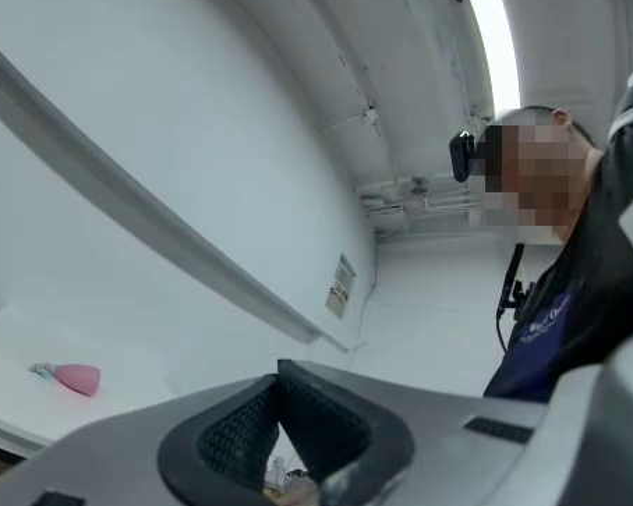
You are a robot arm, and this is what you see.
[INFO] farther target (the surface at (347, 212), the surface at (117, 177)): the surface at (347, 212)
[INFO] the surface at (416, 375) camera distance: 1.81 m
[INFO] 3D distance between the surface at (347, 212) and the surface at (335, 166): 0.46 m
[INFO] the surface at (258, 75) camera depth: 1.10 m
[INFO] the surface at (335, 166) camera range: 1.92 m
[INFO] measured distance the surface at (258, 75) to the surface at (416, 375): 2.74 m
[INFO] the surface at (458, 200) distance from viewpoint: 2.08 m
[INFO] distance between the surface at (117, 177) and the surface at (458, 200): 2.75 m
